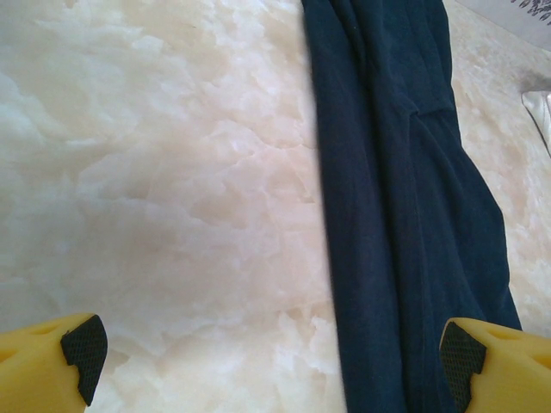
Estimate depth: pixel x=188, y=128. About 8 inches.
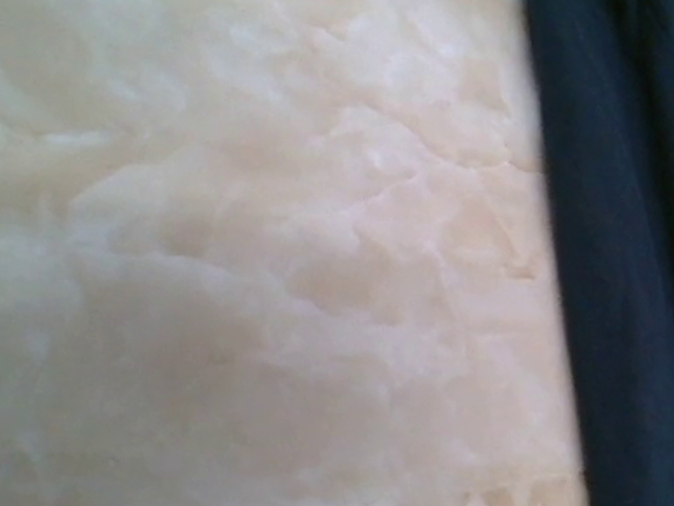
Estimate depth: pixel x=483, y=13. About 11 inches.
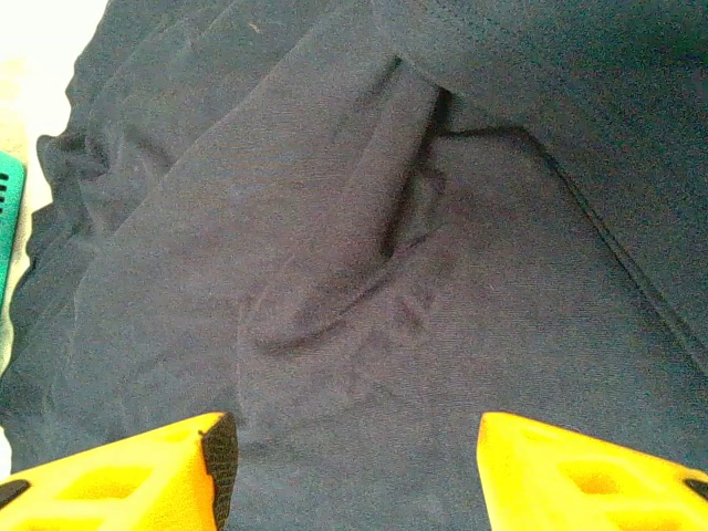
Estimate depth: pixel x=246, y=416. About 9 inches.
